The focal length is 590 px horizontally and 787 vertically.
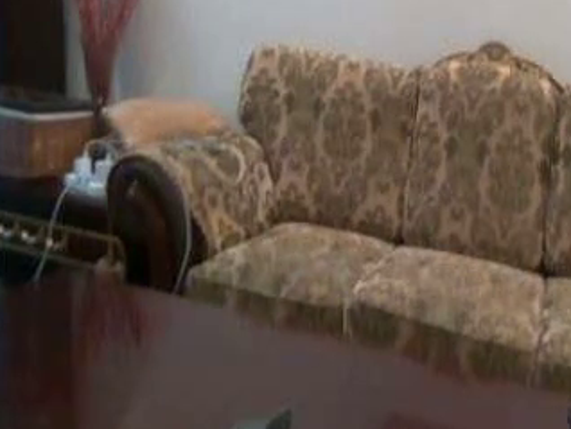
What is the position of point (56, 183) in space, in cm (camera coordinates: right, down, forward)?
(-84.1, -8.5, 240.3)

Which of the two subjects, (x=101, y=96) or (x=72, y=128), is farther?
(x=101, y=96)

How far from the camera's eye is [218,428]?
3.318 feet

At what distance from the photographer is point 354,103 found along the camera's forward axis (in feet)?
7.614

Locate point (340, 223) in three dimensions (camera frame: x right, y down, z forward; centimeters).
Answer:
(22.2, 2.5, 231.0)

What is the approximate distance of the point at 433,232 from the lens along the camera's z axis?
2167 mm

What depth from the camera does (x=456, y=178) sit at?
2.140 metres

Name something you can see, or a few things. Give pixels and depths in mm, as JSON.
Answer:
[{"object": "table", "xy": [180, 402], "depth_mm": 1089}]

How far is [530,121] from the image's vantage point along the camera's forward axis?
2044 mm

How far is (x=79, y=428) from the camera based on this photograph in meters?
1.013

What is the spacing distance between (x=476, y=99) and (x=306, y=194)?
28.73 inches

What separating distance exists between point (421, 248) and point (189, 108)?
44.22 inches

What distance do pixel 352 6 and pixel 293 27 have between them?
293 mm

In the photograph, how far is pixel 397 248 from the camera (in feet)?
7.181

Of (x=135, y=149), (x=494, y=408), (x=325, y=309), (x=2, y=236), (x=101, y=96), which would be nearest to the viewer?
(x=494, y=408)

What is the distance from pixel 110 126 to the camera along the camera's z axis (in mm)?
2578

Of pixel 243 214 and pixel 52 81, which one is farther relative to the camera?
pixel 52 81

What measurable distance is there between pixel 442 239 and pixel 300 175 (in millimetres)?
608
